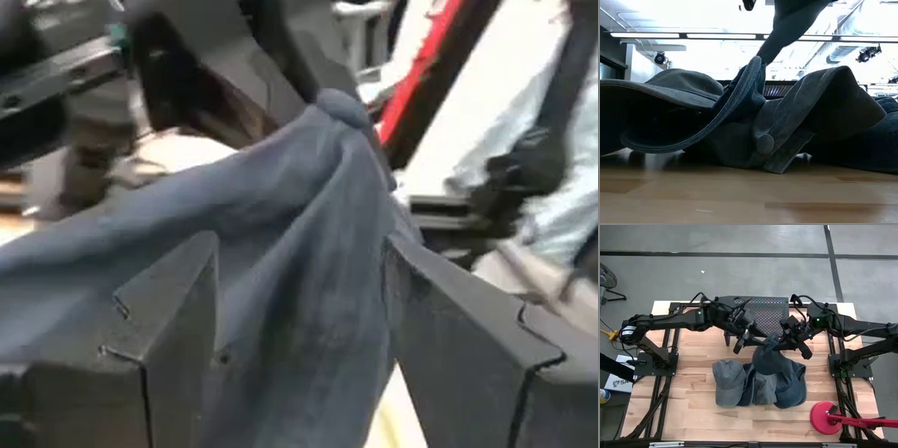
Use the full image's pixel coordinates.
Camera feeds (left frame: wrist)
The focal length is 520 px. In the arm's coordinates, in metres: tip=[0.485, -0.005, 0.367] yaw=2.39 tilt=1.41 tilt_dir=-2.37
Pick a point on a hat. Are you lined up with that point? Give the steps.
Hat: pixel (269, 236)
Going straight down, the gripper lands at: (239, 430)
Offset right in the image: about -0.005 m (as if seen from straight overhead; perspective puts the point's pixel right of the landing spot)
Offset up in the image: about 0.019 m
Image right, in the arm's axes = (cos(yaw), sin(yaw)) = (cos(2.39), sin(2.39)) = (-0.731, 0.683)
Image up, in the arm's axes = (-sin(yaw), cos(yaw)) = (-0.683, -0.731)
Move = offset right * image right + offset up * image up = -0.005 * (-0.731, 0.683) + 0.019 * (-0.683, -0.731) = (-0.009, -0.017) m
Target = tip + move = (0.485, -0.005) + (-0.009, -0.017) = (0.476, -0.022) m
Distance to move = sqrt((-0.009)^2 + (-0.017)^2) = 0.019 m
Lined up (within 0.02 m)? 0.019 < 0.02, so yes
